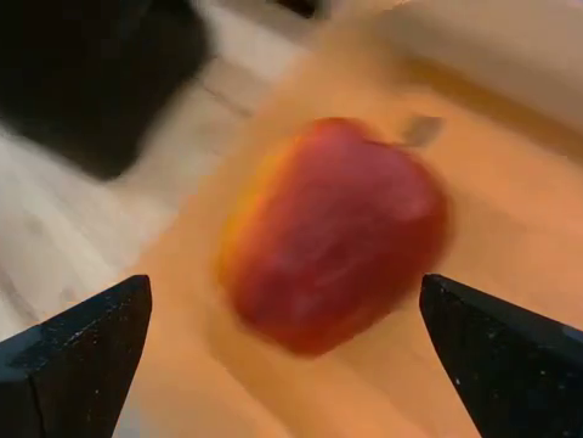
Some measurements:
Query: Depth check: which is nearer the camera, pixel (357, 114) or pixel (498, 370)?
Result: pixel (498, 370)
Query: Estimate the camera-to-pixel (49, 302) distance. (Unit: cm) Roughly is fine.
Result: ~23 centimetres
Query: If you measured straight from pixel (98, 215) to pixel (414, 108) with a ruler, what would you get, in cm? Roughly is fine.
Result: ~19 centimetres
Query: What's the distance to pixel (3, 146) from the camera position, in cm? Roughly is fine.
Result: ~27 centimetres
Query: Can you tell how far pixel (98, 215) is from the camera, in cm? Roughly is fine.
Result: ~23 centimetres
